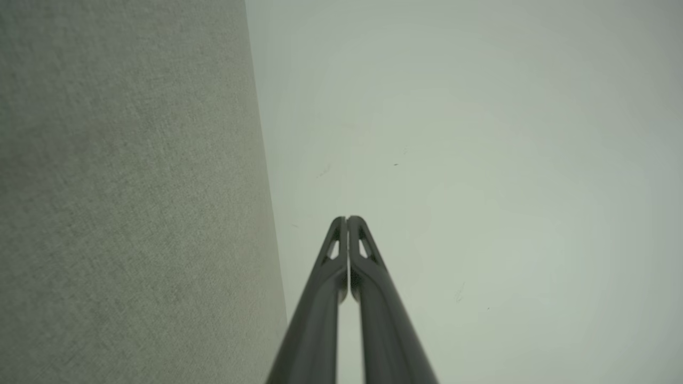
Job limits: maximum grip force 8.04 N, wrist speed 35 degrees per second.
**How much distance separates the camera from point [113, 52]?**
Around 12.1 cm.

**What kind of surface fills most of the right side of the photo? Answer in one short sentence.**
It is a plain, pale, smooth surface with a few faint marks.

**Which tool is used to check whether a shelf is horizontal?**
A spirit level

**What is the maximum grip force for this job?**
8.04 N

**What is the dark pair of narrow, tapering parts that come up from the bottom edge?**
The gripper's fingers

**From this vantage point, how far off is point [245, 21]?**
Around 28.4 cm.

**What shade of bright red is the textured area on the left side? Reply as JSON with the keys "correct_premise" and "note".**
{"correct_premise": false, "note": "The textured area on the left is grey, not bright red."}

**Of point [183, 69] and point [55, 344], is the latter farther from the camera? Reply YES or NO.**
NO.

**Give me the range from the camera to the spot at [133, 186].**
Around 13.6 cm.

